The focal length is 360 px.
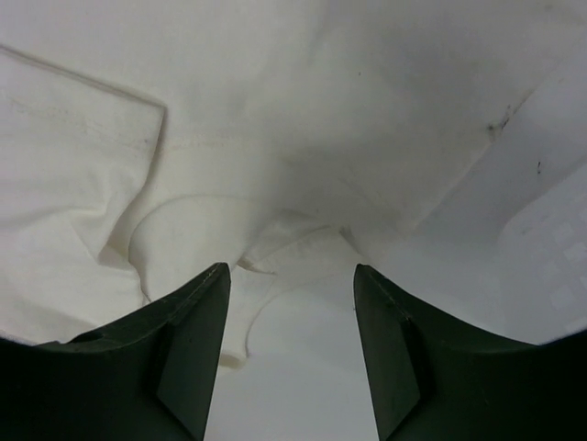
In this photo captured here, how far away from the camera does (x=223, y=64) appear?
131 millimetres

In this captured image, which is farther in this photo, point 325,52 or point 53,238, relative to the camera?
point 53,238

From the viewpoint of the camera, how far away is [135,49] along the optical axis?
0.128 meters

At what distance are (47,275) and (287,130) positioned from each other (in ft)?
0.555

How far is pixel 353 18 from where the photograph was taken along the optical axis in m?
0.119

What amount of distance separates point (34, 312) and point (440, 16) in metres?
0.278

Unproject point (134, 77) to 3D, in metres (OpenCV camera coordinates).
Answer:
(-0.059, -0.053, 0.135)

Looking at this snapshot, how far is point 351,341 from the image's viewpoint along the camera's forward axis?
0.789 feet

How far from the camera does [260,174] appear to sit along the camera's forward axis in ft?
0.524

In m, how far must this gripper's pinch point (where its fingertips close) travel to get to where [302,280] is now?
0.056

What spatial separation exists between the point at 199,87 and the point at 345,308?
0.487 feet

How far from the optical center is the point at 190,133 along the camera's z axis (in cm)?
14.9

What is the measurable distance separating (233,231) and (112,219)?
0.191ft

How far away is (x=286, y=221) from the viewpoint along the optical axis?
0.577ft

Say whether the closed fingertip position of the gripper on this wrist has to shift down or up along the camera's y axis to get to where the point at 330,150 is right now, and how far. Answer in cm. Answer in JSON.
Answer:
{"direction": "up", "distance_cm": 4.9}

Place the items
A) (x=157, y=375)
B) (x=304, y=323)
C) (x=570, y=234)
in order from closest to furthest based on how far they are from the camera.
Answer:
(x=157, y=375) → (x=570, y=234) → (x=304, y=323)

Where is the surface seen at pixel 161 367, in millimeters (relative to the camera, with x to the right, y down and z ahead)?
(-27, 31, 75)

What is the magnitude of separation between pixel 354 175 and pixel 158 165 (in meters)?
0.087

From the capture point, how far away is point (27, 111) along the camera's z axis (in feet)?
0.472

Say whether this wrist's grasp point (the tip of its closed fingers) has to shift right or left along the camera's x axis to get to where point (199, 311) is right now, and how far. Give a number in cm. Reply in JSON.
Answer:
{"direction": "left", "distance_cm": 2.6}

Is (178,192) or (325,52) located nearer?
(325,52)

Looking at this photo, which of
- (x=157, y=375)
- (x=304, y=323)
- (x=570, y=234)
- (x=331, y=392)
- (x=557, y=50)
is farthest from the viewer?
(x=331, y=392)

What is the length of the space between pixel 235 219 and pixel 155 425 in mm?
112

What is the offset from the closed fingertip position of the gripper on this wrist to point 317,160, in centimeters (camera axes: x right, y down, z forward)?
(1.2, -4.6, 0.5)

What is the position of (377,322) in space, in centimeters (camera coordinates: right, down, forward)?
(2.5, 3.0, 10.5)

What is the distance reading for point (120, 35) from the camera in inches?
4.94

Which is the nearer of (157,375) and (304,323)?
(157,375)
